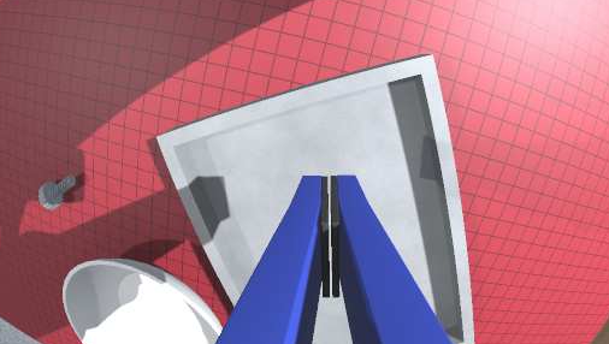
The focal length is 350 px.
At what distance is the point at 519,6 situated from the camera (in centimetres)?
15.4

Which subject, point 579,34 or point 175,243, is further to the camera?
point 175,243

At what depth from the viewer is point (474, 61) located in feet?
0.55

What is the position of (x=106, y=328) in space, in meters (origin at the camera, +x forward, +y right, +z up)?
(0.236, -0.164, -0.128)

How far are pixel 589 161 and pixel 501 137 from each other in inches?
3.03

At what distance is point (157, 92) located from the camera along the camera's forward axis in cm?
18.8

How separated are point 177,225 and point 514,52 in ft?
0.76

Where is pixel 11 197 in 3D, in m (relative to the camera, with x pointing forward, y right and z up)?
(0.226, -0.252, -0.025)

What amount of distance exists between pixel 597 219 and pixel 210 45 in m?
0.29

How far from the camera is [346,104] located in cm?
17.9

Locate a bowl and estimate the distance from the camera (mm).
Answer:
[141, 324], 247 mm

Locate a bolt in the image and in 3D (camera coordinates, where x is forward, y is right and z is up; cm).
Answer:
[53, 193], at (20.3, -17.7, -1.6)

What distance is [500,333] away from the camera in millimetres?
231

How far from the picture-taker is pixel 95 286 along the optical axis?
0.733 ft

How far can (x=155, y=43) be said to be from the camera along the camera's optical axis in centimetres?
17.8

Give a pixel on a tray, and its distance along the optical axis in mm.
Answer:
(332, 140), 186 mm

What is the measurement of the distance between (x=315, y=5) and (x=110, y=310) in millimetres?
266

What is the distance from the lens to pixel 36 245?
23.9cm
